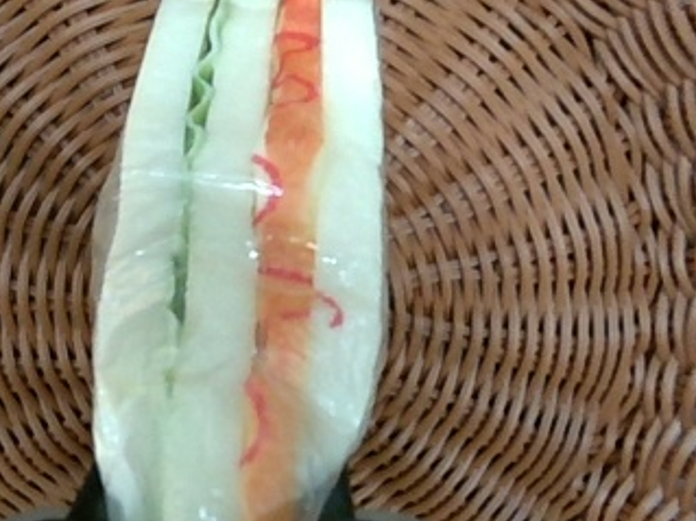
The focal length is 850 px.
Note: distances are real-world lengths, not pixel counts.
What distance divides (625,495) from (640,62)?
0.377 ft

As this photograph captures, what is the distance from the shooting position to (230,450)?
13.2cm

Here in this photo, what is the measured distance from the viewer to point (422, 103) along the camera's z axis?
0.214m

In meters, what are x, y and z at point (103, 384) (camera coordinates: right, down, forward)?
(-0.039, 0.020, 0.135)

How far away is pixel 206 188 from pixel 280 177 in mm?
13

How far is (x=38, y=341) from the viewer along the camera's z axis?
223 millimetres

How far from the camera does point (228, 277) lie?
0.142 meters

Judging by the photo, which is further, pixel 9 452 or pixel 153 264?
pixel 9 452

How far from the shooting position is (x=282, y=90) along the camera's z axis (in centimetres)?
15.6

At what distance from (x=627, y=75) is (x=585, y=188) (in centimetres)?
3.0

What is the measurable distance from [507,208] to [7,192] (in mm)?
130

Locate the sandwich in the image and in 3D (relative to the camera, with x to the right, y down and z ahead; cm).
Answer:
(241, 321), at (-1.8, 1.0, 13.9)

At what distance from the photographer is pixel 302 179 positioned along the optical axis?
149 millimetres

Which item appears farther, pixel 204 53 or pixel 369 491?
pixel 369 491

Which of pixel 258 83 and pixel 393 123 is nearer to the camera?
pixel 258 83

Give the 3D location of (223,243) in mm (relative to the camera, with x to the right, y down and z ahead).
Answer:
(-21, -3, 143)

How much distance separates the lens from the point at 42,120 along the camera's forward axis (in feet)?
0.687

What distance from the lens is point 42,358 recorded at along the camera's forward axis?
0.736 feet
